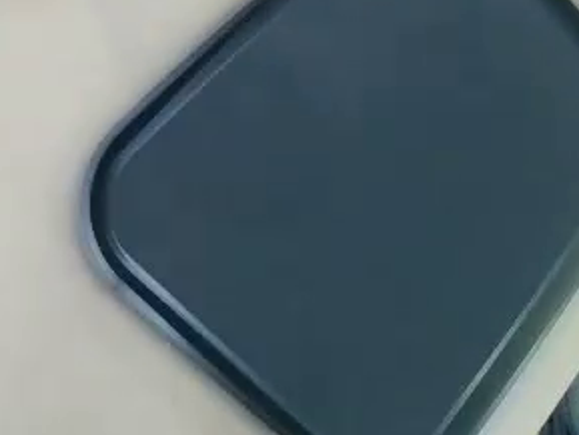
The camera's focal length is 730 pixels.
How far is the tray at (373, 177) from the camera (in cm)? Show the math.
Physical span ≈ 26.0 cm
Edge pixels: (227, 22), (540, 336)
Apparent span = sqrt((540 - 227)^2 + (336 - 22)^2) = 443 px
Distance = focal length * physical span / apparent span = 730 * 26.0 / 443 = 42.8 cm
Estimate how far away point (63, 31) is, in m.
0.352
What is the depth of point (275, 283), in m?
0.384
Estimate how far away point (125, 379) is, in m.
0.354
